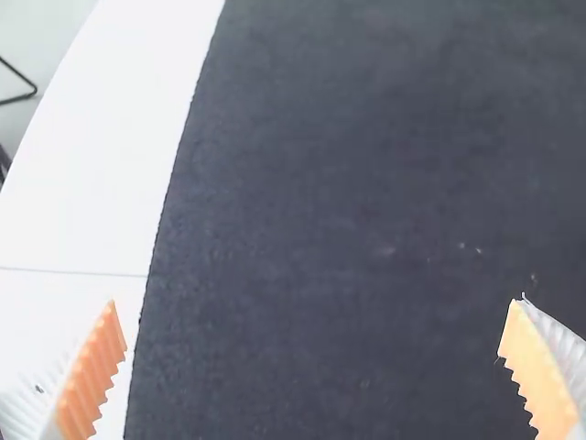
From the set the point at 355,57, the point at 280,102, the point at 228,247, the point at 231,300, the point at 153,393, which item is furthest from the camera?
the point at 355,57

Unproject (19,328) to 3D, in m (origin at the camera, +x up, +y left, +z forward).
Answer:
(-0.106, 0.315, 0.438)

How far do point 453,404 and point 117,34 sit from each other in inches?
27.40

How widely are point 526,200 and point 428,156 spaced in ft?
0.369

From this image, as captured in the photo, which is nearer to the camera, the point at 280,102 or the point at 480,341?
the point at 480,341

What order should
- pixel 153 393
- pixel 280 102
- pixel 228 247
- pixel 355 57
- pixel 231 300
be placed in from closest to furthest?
1. pixel 153 393
2. pixel 231 300
3. pixel 228 247
4. pixel 280 102
5. pixel 355 57

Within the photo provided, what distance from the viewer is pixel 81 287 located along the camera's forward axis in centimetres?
46.2

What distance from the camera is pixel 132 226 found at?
49.3cm

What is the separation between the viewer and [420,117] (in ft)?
1.756

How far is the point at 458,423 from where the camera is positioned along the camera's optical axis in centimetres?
36.2

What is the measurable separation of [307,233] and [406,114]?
0.607 ft

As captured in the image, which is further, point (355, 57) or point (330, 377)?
point (355, 57)

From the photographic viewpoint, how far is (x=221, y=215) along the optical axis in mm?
478

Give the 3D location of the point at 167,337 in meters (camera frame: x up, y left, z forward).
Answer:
(-0.094, 0.129, 0.414)

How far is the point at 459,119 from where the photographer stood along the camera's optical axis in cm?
53.2

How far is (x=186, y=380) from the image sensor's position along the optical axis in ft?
1.288

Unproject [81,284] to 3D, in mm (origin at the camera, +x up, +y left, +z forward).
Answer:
(-57, 240, 464)

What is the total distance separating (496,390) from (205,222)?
0.308 meters

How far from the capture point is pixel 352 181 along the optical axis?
0.492 metres

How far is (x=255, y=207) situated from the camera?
1.578 feet

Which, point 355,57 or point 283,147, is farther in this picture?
point 355,57

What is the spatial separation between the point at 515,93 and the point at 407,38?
0.531 feet

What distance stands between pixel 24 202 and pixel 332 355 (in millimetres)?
418
